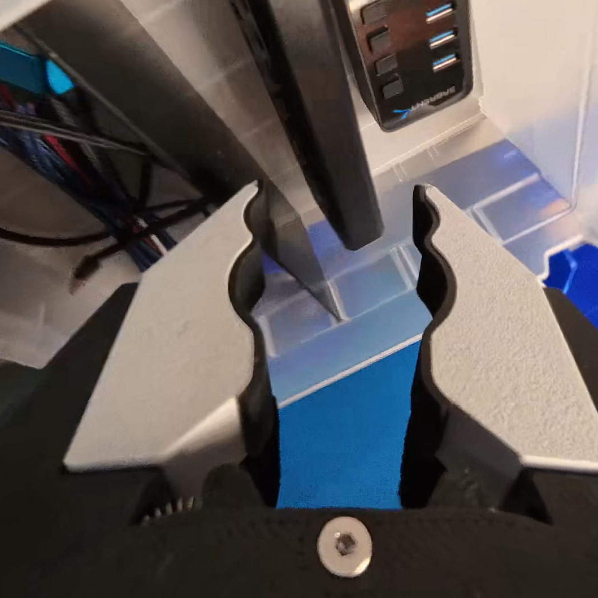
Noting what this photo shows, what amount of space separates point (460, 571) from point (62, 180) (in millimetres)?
185

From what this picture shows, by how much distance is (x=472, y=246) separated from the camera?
0.339 ft

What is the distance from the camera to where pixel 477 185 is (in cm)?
24.5

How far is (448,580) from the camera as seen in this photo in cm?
5.2

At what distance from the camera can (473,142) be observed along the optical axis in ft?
0.829

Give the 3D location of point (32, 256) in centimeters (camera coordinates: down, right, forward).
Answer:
(-2.8, -14.1, 26.2)

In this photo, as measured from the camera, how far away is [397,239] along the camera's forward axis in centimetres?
25.7

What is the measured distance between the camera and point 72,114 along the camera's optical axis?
0.551 ft

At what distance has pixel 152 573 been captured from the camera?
5.5 centimetres

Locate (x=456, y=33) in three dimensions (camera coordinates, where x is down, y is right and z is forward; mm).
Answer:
(-115, 68, 173)

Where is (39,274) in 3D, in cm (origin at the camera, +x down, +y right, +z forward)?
(-1.8, -13.8, 26.5)

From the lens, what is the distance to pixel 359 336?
0.828ft

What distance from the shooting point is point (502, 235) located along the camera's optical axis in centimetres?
23.2
